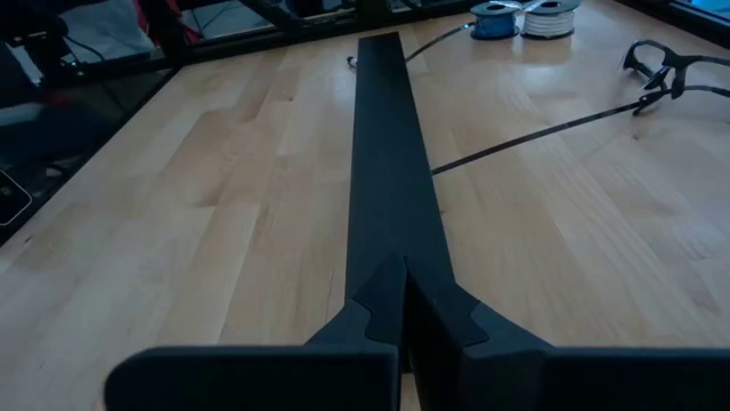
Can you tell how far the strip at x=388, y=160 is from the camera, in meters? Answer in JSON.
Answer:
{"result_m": 0.247}
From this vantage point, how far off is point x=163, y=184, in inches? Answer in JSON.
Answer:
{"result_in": 14.7}
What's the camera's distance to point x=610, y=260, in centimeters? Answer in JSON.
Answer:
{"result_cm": 21.1}
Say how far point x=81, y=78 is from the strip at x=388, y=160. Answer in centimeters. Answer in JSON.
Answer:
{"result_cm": 76.5}
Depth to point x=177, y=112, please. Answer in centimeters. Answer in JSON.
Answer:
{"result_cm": 52.2}
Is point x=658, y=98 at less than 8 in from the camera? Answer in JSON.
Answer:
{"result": false}
